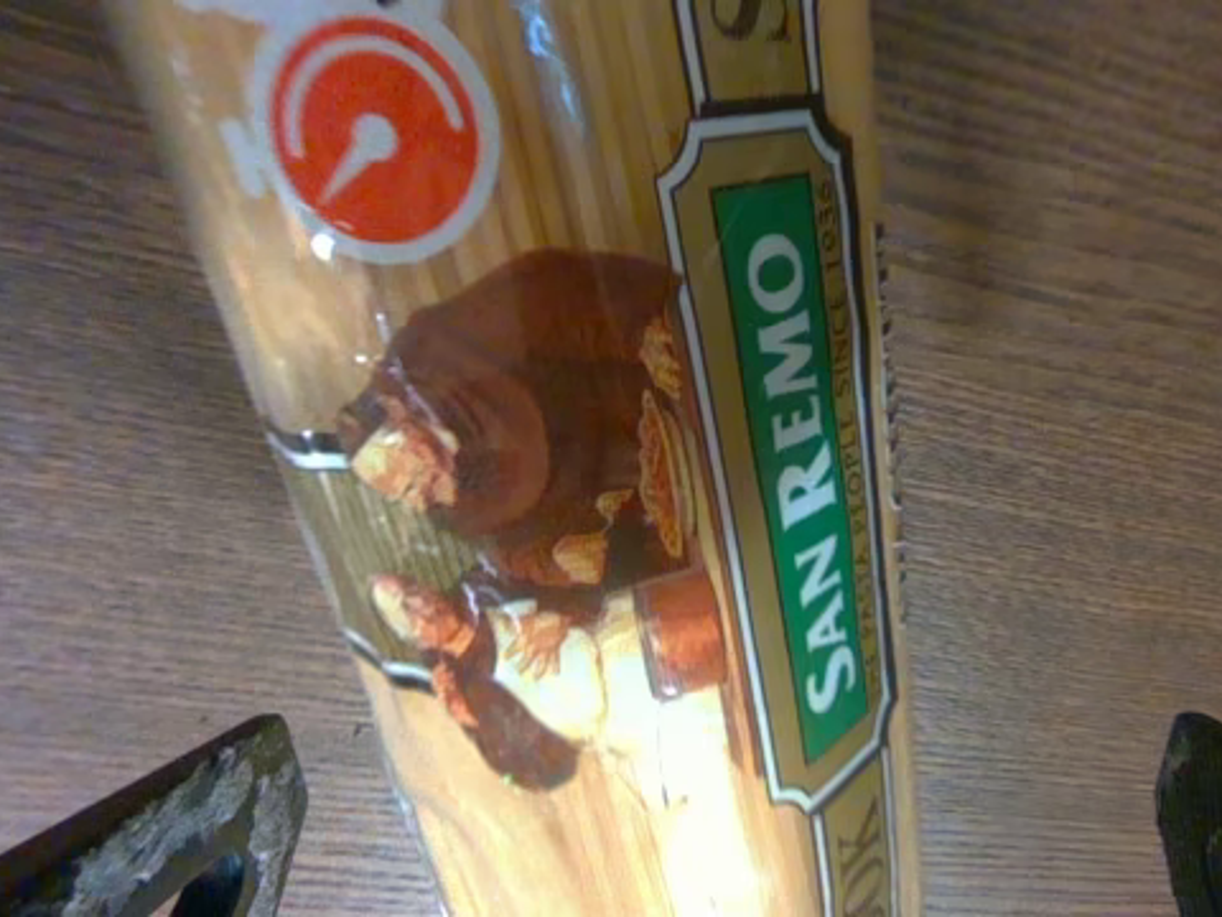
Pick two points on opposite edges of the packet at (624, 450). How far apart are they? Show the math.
True size: about 6.9 cm
Endpoints: (282, 470), (886, 435)
Apparent size = sqrt((886 - 282)^2 + (470 - 435)^2) = 605 px
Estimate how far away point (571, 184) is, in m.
0.07
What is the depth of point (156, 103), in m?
0.07
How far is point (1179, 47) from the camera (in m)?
0.12
